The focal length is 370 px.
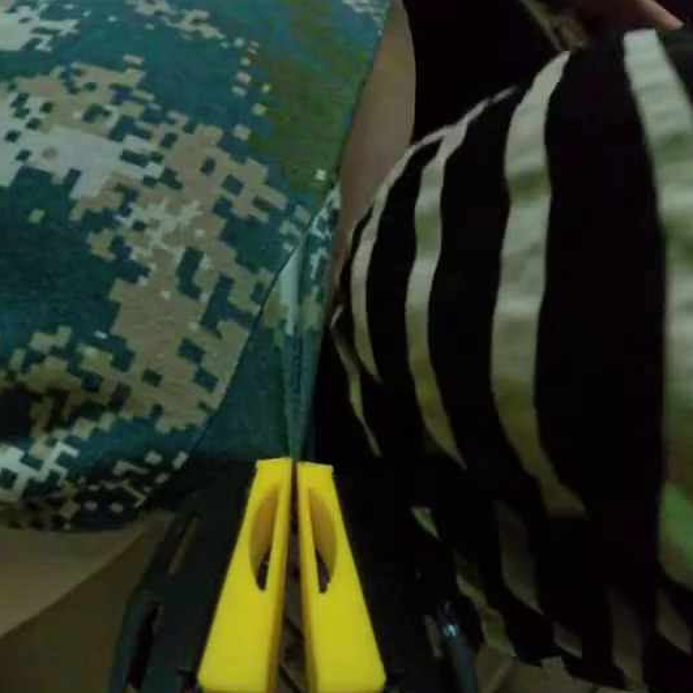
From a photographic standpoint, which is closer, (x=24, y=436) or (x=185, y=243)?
(x=24, y=436)

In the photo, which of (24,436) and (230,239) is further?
(230,239)

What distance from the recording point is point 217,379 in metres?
0.163

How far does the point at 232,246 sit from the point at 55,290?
0.082 m

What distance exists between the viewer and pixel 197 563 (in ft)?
0.222

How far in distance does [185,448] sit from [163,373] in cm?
3.6

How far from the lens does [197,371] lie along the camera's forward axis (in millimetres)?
158

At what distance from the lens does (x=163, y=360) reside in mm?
149

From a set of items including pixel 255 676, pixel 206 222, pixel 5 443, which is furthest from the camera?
pixel 206 222

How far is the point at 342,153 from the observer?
21.3 cm

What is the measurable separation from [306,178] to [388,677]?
0.215m

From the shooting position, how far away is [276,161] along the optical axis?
7.36 inches

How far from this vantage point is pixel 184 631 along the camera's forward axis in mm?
51

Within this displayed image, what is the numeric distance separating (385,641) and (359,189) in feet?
0.742

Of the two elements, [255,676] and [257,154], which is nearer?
[255,676]

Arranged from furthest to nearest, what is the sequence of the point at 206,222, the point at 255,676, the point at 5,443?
the point at 206,222, the point at 5,443, the point at 255,676

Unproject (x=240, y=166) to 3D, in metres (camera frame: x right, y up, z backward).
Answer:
(-0.049, 0.094, -0.175)

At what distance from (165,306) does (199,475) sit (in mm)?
81

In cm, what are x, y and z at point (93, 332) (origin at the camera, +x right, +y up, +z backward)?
(-10.4, 1.3, -13.3)

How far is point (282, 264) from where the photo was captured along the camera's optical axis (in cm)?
18.6

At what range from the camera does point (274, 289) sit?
182 millimetres

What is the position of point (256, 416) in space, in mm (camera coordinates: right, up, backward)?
(-44, -33, -173)
